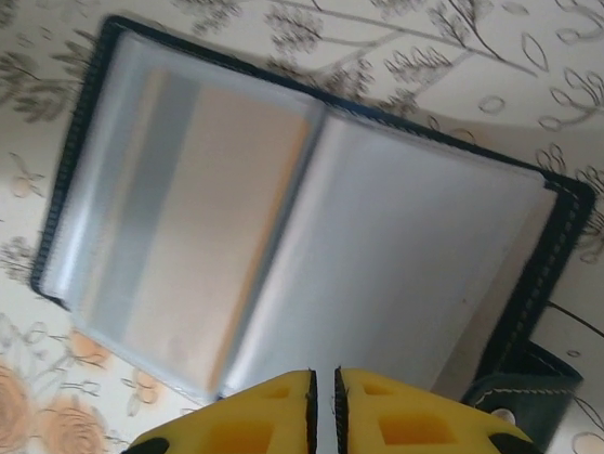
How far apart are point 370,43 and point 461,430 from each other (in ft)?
0.34

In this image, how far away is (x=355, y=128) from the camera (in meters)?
0.12

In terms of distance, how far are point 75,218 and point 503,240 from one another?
146mm

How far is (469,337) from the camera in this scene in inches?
4.52

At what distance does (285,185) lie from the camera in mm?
120

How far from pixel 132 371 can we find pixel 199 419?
0.319 ft

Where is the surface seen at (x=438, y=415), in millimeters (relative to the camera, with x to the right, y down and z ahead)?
(23, 31, 68)

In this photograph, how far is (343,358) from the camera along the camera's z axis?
11.6 centimetres

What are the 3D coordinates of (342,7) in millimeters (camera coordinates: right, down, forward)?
(12, -66, 126)

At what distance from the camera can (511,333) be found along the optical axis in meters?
0.11

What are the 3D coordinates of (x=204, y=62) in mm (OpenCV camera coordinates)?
(-30, -51, 132)

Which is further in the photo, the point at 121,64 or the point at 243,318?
the point at 121,64

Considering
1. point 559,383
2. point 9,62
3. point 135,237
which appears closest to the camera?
point 559,383

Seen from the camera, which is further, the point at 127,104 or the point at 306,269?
the point at 127,104

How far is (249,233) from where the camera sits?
124 millimetres

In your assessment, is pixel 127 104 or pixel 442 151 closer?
pixel 442 151

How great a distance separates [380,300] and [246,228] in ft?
0.14

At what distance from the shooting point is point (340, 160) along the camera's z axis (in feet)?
0.38

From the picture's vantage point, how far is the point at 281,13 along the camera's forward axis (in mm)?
132

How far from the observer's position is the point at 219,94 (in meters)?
0.13

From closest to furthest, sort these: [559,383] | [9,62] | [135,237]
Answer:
[559,383] → [135,237] → [9,62]

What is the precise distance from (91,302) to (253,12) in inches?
4.38

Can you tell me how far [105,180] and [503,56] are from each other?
13.5cm
